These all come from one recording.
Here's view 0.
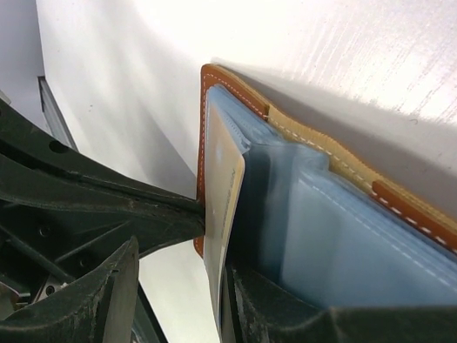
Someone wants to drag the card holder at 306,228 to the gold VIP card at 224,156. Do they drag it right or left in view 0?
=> left
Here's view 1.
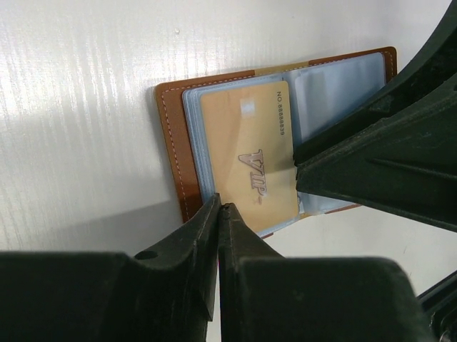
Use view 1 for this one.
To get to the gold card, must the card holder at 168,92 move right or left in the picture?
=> right
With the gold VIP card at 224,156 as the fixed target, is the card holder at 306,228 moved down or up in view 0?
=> up
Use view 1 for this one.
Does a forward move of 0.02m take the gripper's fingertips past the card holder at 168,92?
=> Nope
